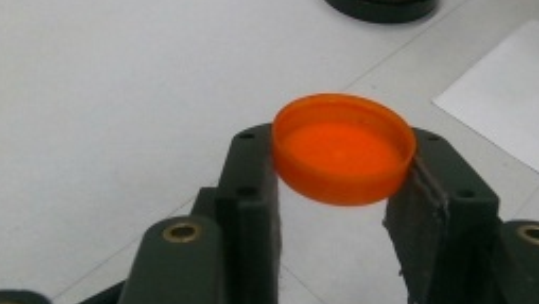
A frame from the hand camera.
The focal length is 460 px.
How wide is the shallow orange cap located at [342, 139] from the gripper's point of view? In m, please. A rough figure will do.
0.03 m

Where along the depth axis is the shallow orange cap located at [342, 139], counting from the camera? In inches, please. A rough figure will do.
4 in

